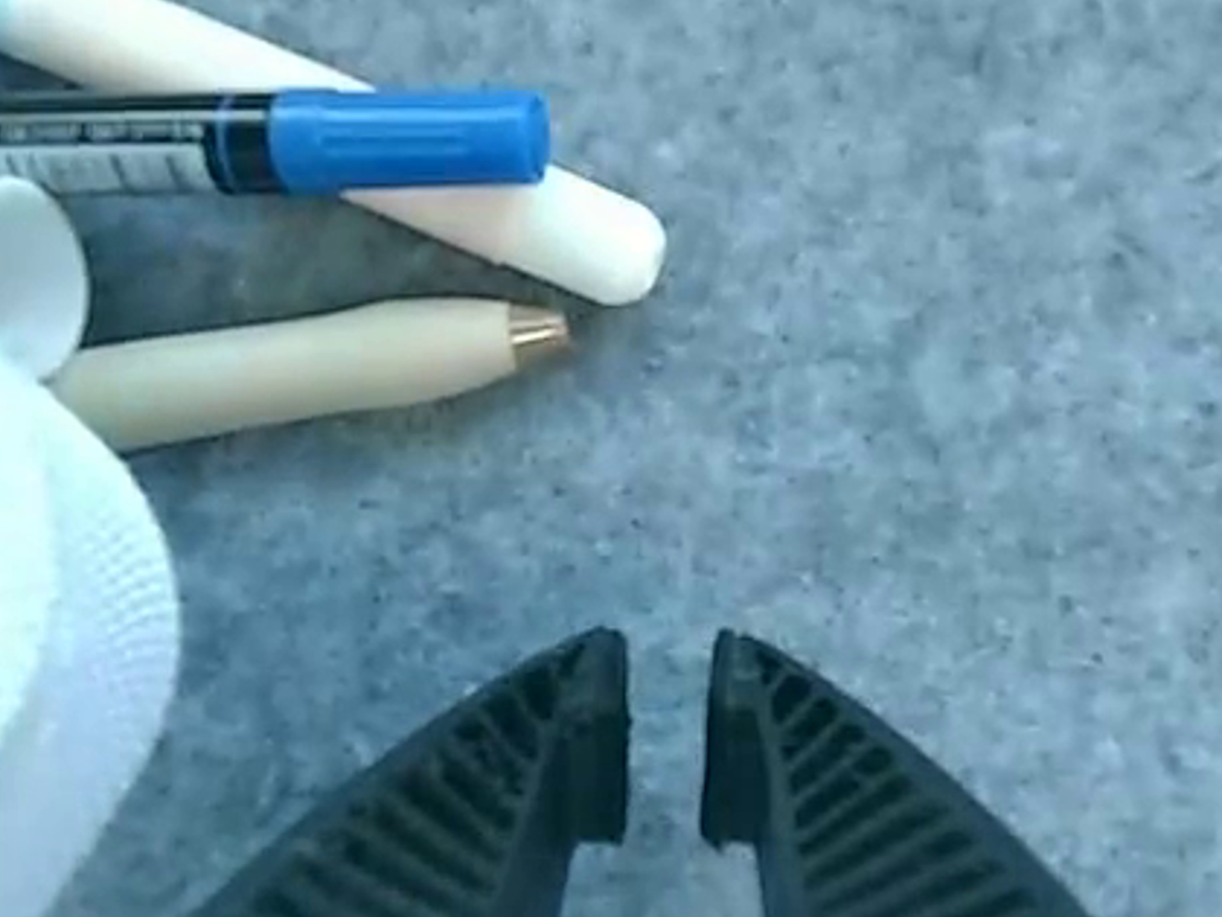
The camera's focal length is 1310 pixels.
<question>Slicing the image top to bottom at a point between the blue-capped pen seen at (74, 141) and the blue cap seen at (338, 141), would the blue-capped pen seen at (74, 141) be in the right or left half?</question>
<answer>left</answer>
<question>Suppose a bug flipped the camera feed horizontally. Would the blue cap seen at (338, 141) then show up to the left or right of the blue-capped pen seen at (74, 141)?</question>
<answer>left</answer>
